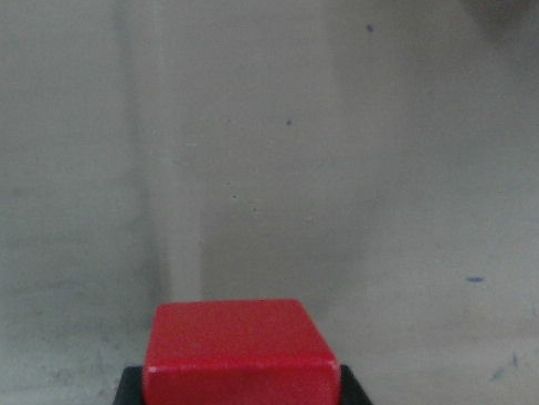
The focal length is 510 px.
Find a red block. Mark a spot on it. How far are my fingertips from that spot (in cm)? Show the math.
Where the fingertips would meet: pixel (235, 393), depth ~ 16.0 cm
Red block: pixel (243, 373), depth ~ 12.7 cm
Ahead = object depth - fingertip depth = 12.7 - 16.0 = -3.3 cm
Right of the fingertips ~ 0.0 cm
Down from the fingertips ~ -1.7 cm
Distance = sqrt(ahead**2 + right**2 + down**2) = sqrt((-3.3)**2 + 0.0**2 + (-1.7)**2) = 3.7 cm
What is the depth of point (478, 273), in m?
0.216
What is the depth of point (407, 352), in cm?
22.0
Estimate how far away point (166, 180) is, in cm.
21.1
